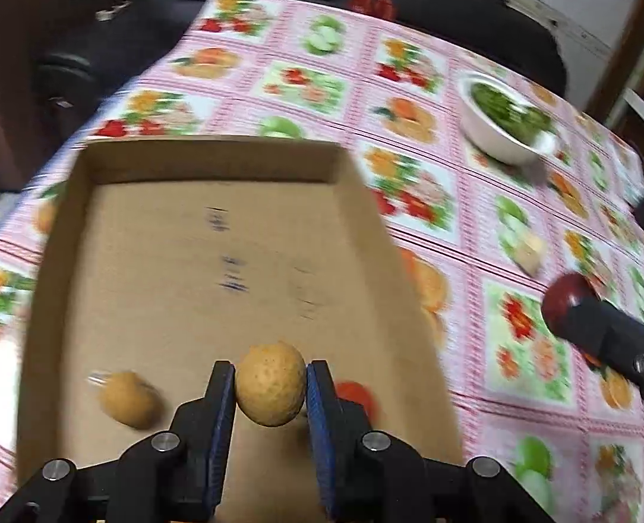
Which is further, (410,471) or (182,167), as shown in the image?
(182,167)

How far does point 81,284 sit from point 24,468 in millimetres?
120

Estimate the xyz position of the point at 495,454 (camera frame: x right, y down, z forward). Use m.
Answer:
(0.118, 0.122, 0.196)

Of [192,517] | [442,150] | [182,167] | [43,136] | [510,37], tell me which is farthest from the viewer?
[510,37]

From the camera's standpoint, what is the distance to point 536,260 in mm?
284

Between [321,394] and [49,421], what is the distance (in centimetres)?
14.4

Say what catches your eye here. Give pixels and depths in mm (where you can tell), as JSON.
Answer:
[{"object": "tan round fruit", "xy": [271, 391], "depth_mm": 104}, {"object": "cardboard tray", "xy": [193, 245], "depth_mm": 227}, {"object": "tomato", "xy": [356, 396]}]

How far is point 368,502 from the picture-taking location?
0.065 meters

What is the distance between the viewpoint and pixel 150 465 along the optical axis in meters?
0.063

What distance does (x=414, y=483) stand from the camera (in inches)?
2.51

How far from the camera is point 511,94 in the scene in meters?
0.414

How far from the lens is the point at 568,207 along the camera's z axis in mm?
390

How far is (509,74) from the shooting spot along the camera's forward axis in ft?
1.624

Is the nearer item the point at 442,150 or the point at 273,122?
the point at 273,122

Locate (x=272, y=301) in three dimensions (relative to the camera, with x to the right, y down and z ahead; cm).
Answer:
(-3.0, 2.4, 21.8)

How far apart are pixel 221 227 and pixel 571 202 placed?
440 mm

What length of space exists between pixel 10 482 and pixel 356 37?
58.1cm

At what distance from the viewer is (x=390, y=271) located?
0.747 ft
